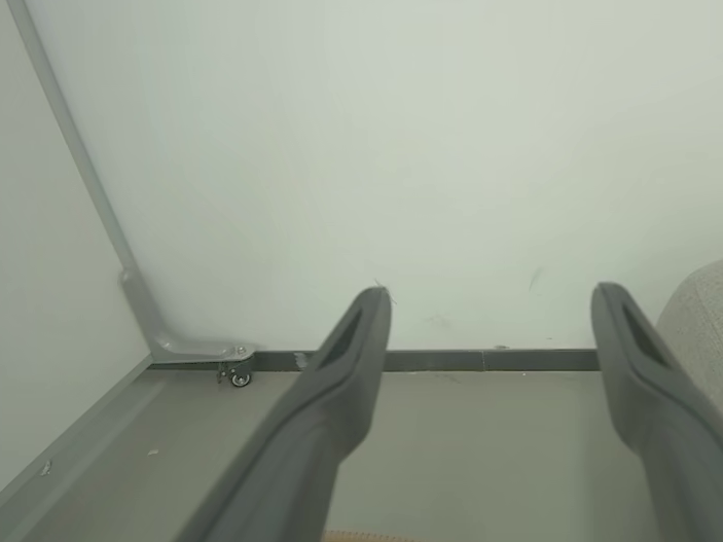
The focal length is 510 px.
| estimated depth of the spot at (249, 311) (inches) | 41 |
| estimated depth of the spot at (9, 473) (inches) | 33 |
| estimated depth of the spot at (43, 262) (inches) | 36 |
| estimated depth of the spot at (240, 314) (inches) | 42 |
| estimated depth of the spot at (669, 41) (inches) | 24 |
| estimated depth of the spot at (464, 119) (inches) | 29 |
